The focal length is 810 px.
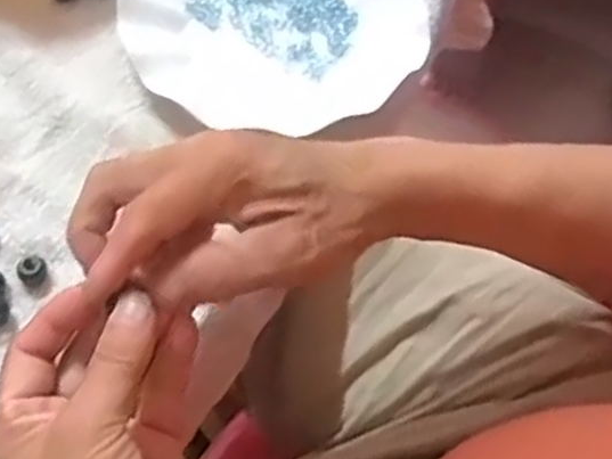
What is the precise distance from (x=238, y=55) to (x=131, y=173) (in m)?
0.179

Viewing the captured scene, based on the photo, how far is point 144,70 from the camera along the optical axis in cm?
46.7

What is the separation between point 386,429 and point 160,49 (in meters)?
0.255

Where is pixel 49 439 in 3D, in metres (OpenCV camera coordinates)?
(-0.096, 0.079, 0.300)

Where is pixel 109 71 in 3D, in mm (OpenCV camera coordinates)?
(-119, -96, 480)

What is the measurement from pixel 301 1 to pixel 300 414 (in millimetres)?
271

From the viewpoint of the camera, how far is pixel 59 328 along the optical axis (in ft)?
1.115

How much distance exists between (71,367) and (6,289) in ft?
0.290

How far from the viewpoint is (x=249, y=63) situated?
0.494m

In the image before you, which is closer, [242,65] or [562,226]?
[562,226]

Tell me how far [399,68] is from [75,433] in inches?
11.18

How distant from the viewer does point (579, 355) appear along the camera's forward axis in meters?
0.461

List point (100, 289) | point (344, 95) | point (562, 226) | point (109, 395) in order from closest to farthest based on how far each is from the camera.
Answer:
1. point (109, 395)
2. point (100, 289)
3. point (562, 226)
4. point (344, 95)

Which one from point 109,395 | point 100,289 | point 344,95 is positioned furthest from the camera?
point 344,95

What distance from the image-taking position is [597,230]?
39.4 cm

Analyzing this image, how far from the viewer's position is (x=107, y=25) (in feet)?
1.638

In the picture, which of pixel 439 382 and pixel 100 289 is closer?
pixel 100 289

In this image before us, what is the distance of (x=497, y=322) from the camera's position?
1.580ft

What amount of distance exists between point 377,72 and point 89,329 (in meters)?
0.233

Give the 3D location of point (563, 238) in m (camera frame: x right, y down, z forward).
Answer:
(0.118, 0.004, 0.395)

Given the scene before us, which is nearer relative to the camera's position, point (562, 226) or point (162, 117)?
point (562, 226)

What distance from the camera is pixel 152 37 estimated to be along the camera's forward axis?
480 millimetres

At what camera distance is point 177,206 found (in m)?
0.317
